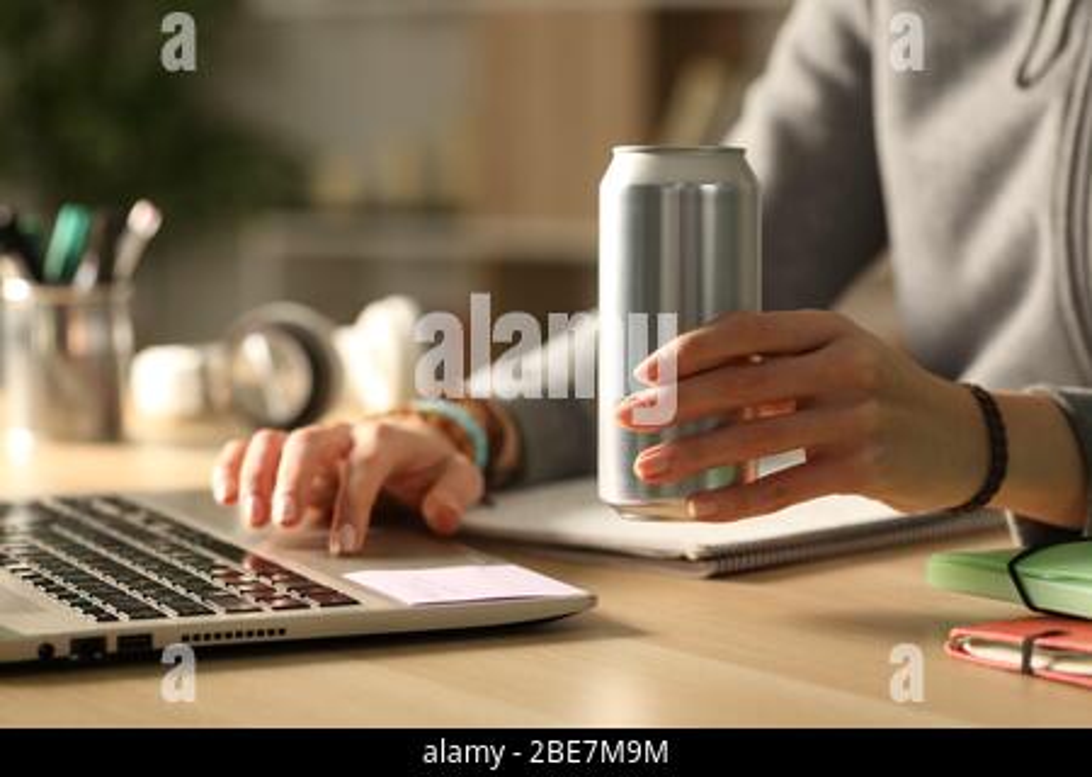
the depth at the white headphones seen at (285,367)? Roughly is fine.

I'd say 1.85 meters.

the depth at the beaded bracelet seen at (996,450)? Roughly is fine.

I'd say 1.29 meters.

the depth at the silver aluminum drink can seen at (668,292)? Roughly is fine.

I'd say 1.20 meters.

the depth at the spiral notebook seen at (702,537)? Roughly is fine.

I'd say 1.38 meters.

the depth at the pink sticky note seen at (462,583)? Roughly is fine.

I'd say 1.27 meters.

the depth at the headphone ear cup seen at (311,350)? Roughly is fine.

I'd say 1.82 meters.

